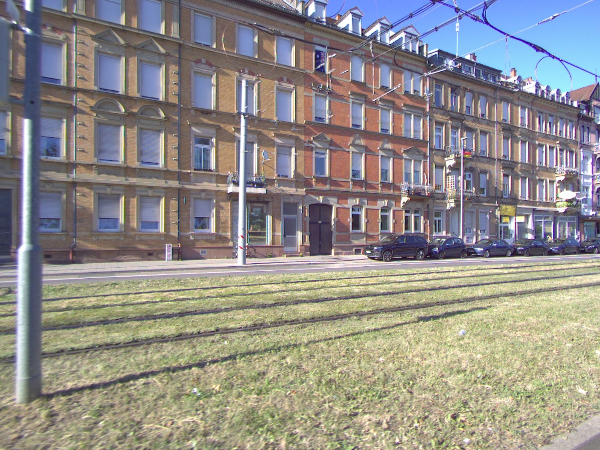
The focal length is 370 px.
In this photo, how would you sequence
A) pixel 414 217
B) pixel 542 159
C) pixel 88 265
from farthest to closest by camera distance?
pixel 542 159 > pixel 414 217 > pixel 88 265

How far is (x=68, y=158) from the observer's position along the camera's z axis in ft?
63.6

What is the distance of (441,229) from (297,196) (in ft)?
47.6

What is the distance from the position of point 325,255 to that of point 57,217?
15.5 m

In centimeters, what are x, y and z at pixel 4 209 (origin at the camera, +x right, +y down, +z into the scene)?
(-1448, -72, 1837)

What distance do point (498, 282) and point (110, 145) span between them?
19724mm

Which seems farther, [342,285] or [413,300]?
[342,285]

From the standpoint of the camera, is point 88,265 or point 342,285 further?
point 88,265

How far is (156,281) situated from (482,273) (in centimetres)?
1038

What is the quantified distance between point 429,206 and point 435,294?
25041 mm

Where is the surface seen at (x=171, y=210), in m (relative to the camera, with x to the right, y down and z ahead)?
(-7.46, -0.84, 21.69)

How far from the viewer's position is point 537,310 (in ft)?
20.2

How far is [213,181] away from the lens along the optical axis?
75.1 ft

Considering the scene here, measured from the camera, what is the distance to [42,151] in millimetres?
19436

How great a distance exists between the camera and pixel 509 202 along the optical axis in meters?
36.5

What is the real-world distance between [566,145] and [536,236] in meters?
11.5

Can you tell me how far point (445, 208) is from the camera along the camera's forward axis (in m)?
32.5

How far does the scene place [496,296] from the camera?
773 centimetres

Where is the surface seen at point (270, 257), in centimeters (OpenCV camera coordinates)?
(-176, 188, 2249)

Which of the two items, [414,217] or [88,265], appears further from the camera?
[414,217]

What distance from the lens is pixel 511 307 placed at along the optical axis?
646 centimetres

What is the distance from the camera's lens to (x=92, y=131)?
19.8m

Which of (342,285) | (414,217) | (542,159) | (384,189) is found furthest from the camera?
(542,159)
